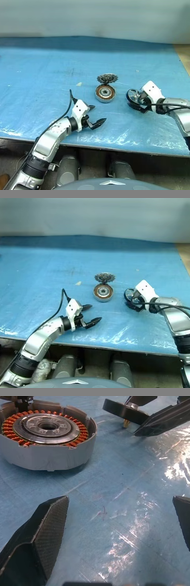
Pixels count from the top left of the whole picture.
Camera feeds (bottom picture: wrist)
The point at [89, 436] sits 159 millimetres from the camera.
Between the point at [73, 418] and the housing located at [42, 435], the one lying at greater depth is the point at [73, 418].
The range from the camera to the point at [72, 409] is 172 millimetres.
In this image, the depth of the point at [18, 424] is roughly 139 millimetres.
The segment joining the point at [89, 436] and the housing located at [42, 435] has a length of 48 millimetres.
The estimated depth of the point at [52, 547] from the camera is 78 millimetres.
